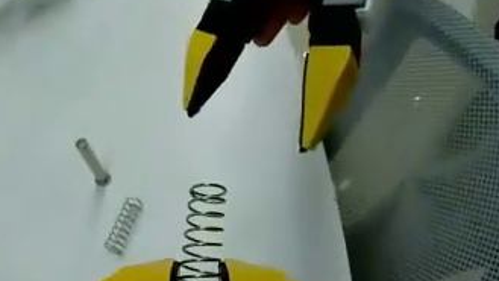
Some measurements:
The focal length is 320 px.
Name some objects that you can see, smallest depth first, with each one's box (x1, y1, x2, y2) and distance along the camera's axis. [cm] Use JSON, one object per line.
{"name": "silver metal spring", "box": [105, 197, 144, 255], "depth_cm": 25.6}
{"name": "metal rod", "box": [76, 138, 111, 187], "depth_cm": 29.9}

